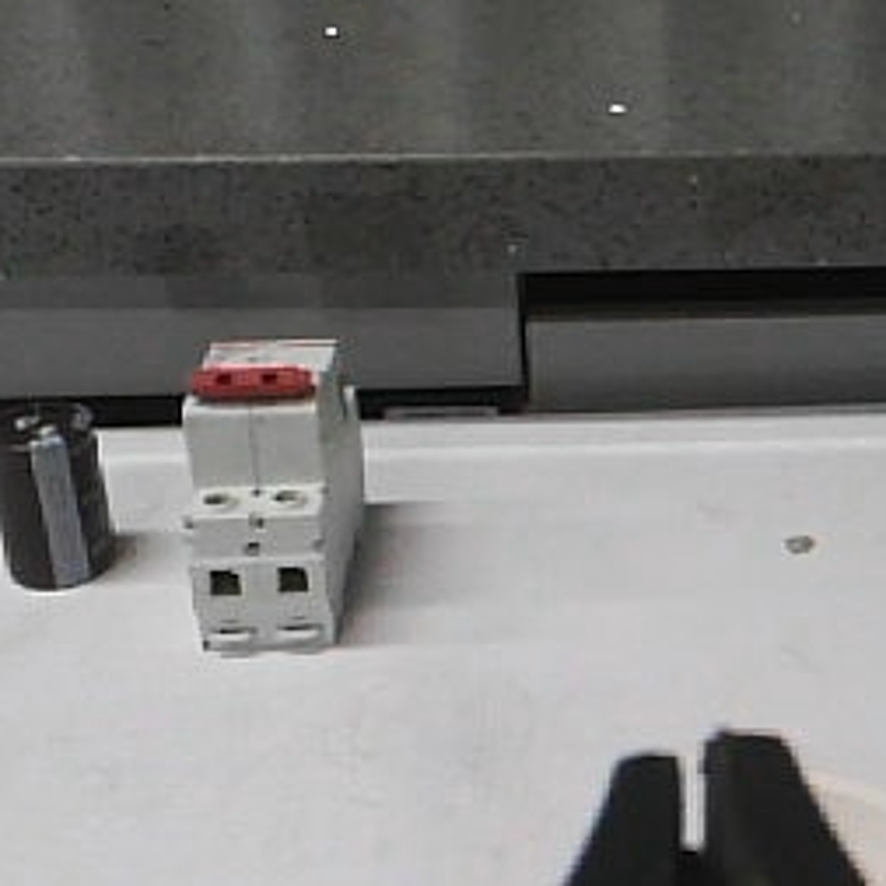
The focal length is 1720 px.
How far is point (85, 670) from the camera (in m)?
0.458
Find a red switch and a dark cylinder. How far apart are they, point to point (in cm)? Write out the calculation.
Red switch: at (267, 502), depth ≈ 44.9 cm
Dark cylinder: at (50, 495), depth ≈ 48.0 cm
Gap in the image plane ≈ 6.7 cm
Depth gap = 48.0 - 44.9 = 3.1 cm
Total distance = √(gap in the image plane² + depth gap²) = √(6.7² + 3.1²) = 7.4 cm
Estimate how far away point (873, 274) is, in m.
0.606
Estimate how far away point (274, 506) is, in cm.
44.8
